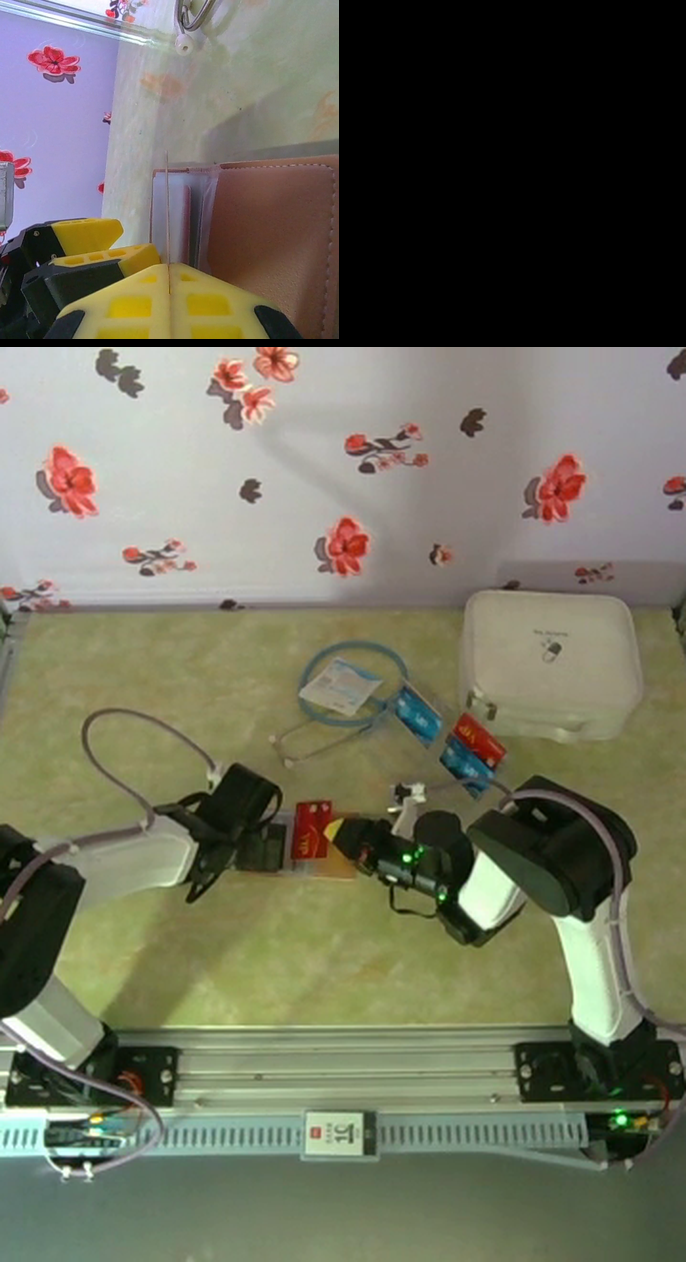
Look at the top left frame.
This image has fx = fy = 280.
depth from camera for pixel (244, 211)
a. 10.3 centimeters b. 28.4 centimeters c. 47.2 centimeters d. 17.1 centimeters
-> a
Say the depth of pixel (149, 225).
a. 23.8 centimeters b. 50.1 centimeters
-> a
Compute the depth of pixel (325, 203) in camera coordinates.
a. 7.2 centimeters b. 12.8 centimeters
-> a
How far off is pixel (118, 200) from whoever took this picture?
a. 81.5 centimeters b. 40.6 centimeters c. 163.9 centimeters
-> b
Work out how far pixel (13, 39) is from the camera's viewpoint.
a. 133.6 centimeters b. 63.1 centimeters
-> b
